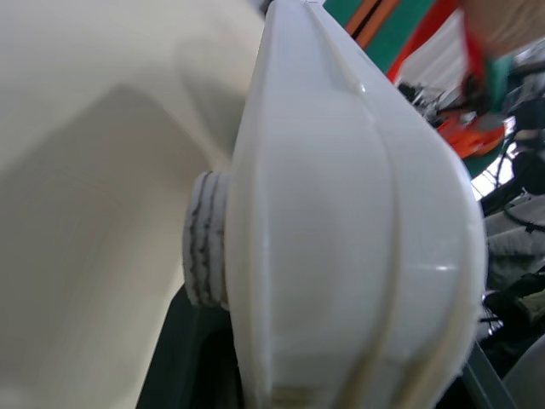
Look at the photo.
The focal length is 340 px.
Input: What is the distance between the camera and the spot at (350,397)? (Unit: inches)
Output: 2.4
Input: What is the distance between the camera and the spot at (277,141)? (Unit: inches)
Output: 2.5
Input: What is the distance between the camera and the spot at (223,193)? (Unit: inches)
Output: 2.6
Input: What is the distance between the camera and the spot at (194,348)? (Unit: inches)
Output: 2.5
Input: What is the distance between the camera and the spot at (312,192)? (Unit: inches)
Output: 2.3
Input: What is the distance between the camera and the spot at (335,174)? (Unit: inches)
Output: 2.4
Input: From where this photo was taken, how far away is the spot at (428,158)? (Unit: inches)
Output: 2.6
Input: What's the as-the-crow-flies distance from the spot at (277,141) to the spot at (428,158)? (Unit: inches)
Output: 1.2
